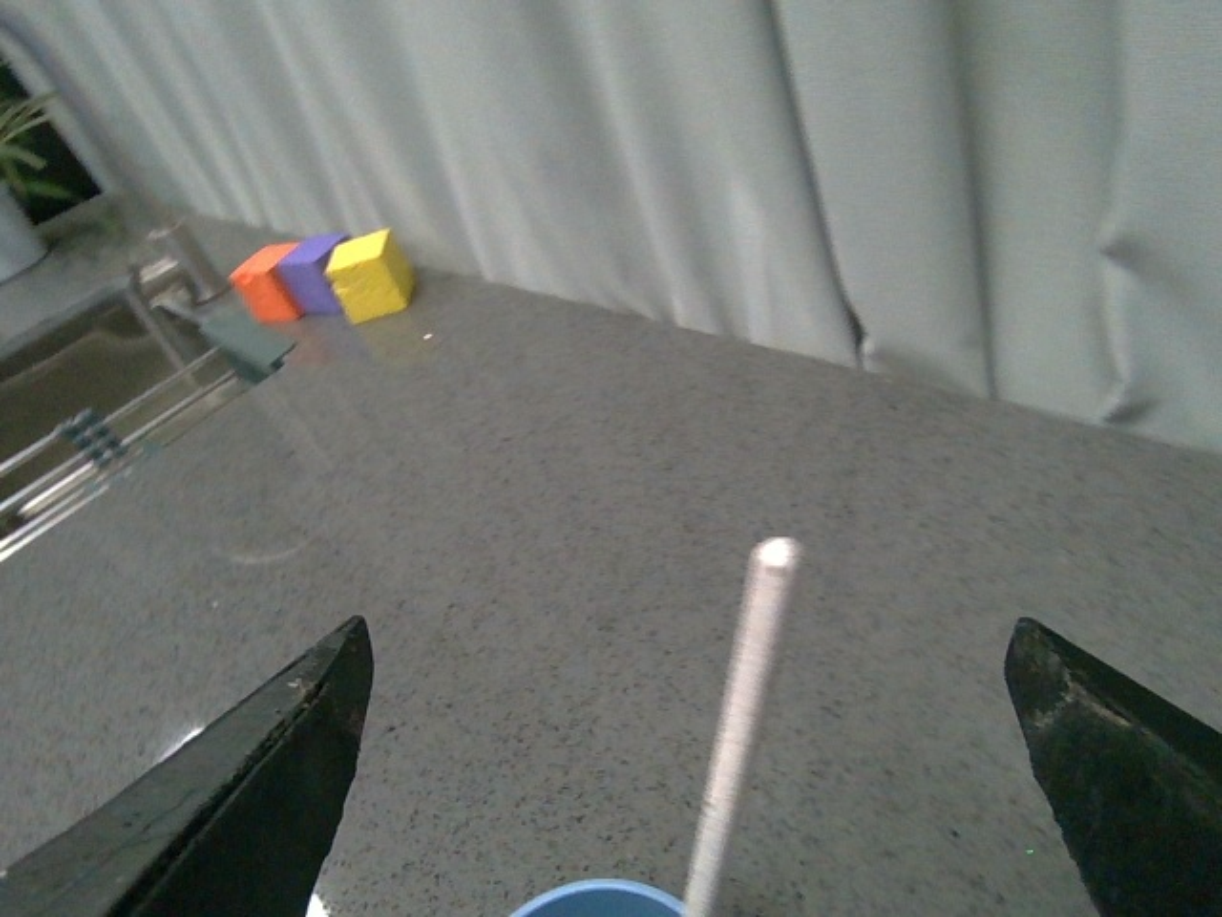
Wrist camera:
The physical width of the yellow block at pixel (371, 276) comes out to 8 cm.
